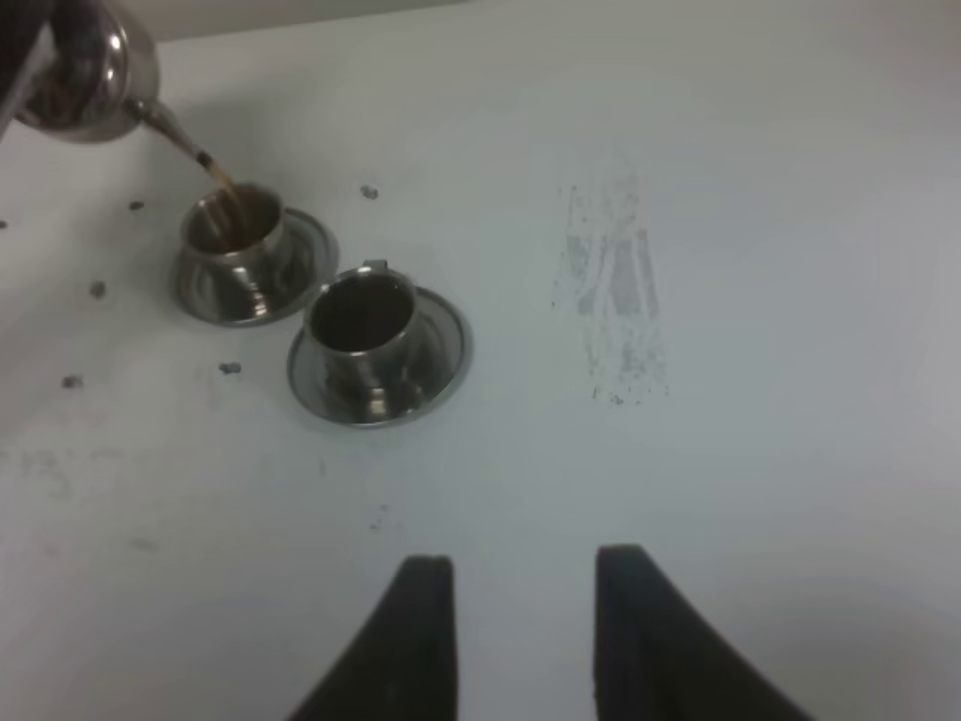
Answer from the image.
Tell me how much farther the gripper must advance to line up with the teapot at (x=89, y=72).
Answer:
322 millimeters forward.
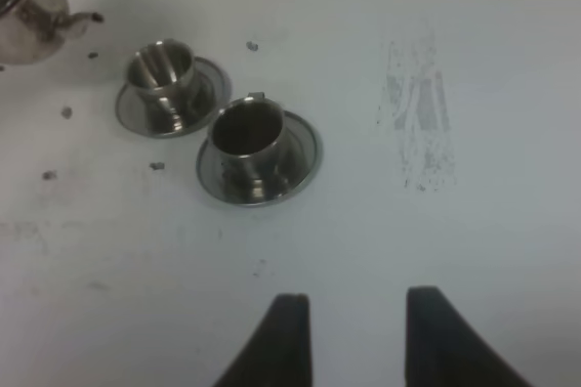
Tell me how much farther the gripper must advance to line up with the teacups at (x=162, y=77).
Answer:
411 millimeters forward.
